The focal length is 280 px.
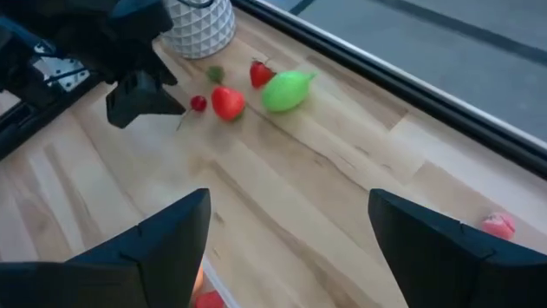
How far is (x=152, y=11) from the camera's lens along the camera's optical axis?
0.283 m

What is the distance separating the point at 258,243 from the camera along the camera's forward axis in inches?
12.92

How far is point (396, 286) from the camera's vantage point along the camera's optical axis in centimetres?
28.1

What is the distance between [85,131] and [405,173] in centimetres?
49.2

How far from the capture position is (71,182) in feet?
1.395

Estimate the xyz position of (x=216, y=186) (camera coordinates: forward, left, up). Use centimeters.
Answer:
(37.1, 7.5, -4.3)

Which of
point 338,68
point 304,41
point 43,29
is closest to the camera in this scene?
point 43,29

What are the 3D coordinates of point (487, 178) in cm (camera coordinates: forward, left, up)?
(30.7, -23.4, -2.6)

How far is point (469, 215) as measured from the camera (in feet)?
0.969

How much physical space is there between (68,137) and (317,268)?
452mm

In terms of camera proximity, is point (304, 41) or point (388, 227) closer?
point (388, 227)

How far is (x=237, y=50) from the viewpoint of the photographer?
476mm

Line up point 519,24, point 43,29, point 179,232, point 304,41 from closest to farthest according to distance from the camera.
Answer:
point 179,232 < point 43,29 < point 304,41 < point 519,24

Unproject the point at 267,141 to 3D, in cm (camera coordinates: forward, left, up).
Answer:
(38.5, 0.8, 1.7)

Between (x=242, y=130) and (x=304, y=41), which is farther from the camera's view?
(x=304, y=41)

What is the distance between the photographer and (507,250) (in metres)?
0.063

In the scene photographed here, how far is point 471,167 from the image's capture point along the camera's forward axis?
31.6cm

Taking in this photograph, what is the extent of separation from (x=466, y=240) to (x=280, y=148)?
12.37 inches

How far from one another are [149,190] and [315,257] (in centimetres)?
24.0

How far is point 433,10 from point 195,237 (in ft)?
6.158

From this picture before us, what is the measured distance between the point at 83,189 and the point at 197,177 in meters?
0.182

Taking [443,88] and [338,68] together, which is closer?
[338,68]

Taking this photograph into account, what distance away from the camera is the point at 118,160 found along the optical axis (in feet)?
1.391
